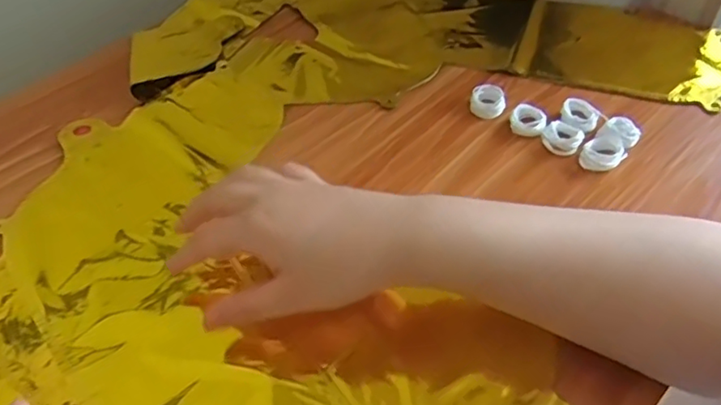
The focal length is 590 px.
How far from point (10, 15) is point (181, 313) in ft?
1.935

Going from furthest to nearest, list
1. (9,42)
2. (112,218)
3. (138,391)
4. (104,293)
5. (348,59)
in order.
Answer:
(9,42), (348,59), (112,218), (104,293), (138,391)

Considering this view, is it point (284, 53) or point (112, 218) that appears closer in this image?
point (112, 218)

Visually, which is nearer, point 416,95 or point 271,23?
point 416,95

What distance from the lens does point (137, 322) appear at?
0.379m

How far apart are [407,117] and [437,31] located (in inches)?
5.34

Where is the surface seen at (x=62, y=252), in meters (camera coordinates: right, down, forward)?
(-0.210, 0.035, 0.419)

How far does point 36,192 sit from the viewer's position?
455 millimetres

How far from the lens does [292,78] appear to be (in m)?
0.535

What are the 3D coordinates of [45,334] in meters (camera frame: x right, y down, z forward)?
(-0.199, 0.084, 0.374)

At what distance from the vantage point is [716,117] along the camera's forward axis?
484 mm

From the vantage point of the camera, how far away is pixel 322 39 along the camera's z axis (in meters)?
0.577

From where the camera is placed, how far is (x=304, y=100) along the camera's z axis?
1.693 ft

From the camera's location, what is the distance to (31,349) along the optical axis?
0.367 metres

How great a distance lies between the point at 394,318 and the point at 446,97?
21.6 cm

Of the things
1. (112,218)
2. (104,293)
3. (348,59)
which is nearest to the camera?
(104,293)

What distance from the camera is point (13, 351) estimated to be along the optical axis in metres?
0.366

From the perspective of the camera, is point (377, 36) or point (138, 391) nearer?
point (138, 391)

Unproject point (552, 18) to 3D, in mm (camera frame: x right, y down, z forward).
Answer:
(187, -180, 579)

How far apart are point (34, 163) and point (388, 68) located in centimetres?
31.0

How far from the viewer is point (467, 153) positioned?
18.30 inches

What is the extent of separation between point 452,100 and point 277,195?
0.717ft

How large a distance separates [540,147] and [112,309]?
334 mm
